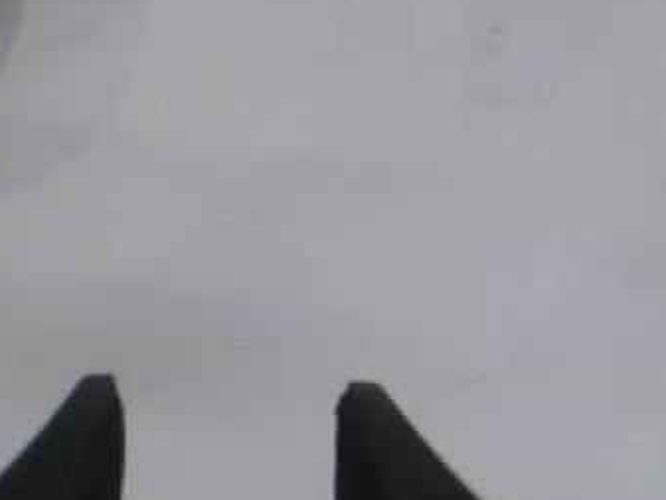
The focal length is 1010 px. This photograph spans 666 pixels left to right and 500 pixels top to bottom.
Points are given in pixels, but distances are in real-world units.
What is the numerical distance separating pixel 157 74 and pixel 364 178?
0.083 metres

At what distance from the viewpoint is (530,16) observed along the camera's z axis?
0.378 metres

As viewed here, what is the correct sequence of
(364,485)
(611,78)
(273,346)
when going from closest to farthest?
(364,485)
(273,346)
(611,78)

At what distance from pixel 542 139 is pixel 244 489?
0.156 meters

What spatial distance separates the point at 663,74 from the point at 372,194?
117mm

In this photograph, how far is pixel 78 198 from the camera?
32.7 centimetres

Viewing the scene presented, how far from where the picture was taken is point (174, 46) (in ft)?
1.180

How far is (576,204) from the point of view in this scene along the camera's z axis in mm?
341

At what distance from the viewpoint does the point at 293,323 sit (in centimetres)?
31.2

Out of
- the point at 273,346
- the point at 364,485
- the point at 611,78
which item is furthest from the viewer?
the point at 611,78

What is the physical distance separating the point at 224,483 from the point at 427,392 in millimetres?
65

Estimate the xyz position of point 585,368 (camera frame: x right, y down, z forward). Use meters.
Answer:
(0.075, 0.035, 0.314)

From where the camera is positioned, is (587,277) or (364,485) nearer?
(364,485)

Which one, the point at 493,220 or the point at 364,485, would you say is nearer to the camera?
the point at 364,485

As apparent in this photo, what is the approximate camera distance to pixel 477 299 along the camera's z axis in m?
0.321

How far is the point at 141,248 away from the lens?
0.320 m

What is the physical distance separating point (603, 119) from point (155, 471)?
0.632ft

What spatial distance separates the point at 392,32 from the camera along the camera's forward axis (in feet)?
1.214

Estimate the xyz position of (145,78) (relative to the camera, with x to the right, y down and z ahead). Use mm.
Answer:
(-66, -61, 351)

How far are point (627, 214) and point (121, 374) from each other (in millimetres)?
170

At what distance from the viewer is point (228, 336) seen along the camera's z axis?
30.8 cm

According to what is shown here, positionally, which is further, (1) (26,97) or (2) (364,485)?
(1) (26,97)

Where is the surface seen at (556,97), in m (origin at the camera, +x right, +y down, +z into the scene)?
(0.078, -0.053, 0.361)
